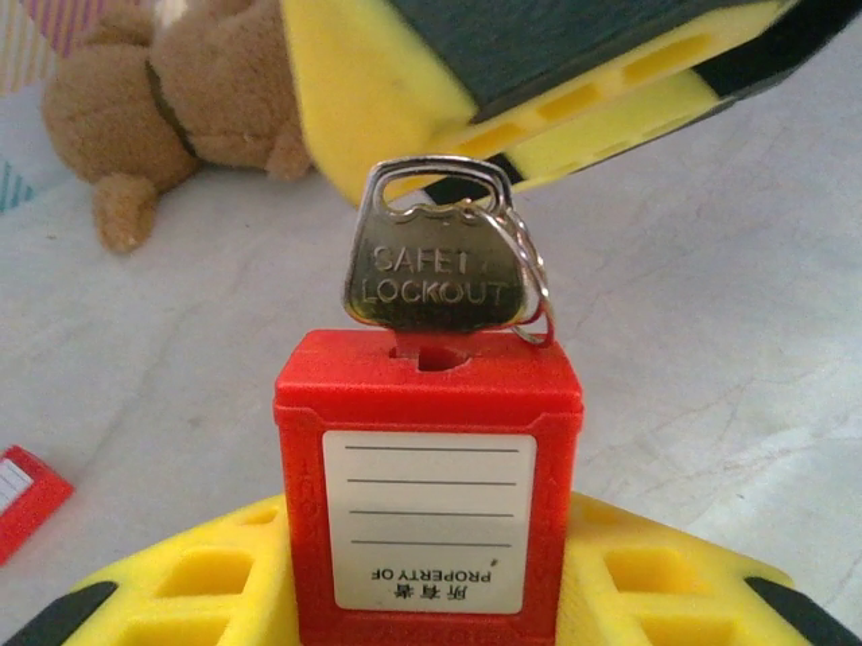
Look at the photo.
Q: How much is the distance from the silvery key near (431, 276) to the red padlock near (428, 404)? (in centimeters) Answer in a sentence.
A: Taking depth into account, the silvery key near (431, 276) and the red padlock near (428, 404) are 2.0 cm apart.
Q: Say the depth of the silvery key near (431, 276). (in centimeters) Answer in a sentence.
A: Seen from the camera, the silvery key near (431, 276) lies at a depth of 7.5 cm.
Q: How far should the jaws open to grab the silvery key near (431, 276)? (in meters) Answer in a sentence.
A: The silvery key near (431, 276) has a width of 0.026 m.
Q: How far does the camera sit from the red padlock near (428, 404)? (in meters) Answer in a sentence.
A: In camera coordinates, the red padlock near (428, 404) has a depth of 0.064 m.
